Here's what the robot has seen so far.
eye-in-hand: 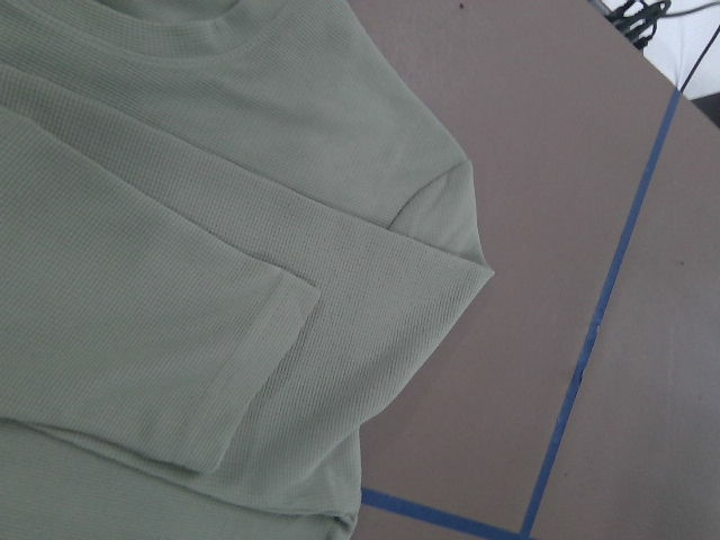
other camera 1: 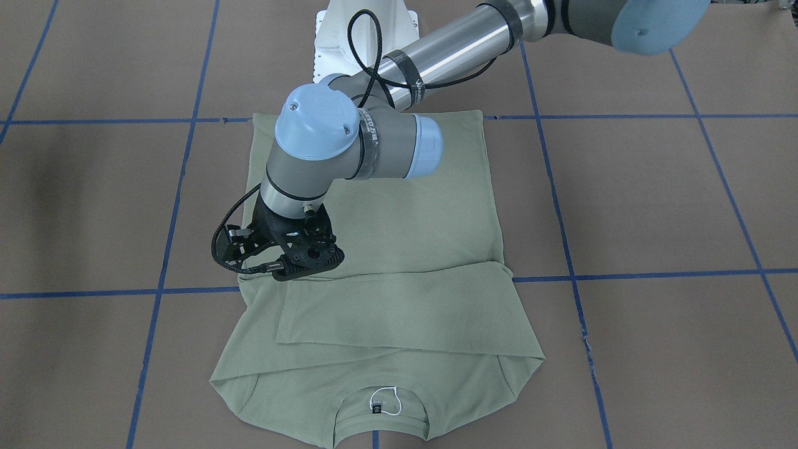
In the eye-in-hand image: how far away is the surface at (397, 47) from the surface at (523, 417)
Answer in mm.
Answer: 271 mm
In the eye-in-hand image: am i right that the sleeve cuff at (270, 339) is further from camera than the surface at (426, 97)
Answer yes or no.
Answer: no
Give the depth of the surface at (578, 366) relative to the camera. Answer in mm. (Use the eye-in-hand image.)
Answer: 405 mm
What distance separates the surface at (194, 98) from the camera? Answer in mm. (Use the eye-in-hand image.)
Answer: 280 mm
